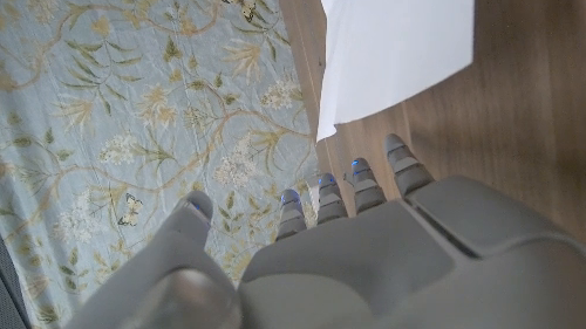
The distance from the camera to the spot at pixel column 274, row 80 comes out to 67.7 centimetres.
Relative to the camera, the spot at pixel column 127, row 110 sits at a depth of 66.7 centimetres.
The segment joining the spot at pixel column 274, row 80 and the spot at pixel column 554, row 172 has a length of 62.9 centimetres.
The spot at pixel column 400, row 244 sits 6.6 centimetres from the camera.
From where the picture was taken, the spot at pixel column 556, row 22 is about 8.6 centimetres away.
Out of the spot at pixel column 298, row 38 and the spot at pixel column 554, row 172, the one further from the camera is the spot at pixel column 298, row 38.
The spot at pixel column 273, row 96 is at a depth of 68.4 centimetres.
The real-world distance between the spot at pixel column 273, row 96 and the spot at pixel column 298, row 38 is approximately 18.3 centimetres.
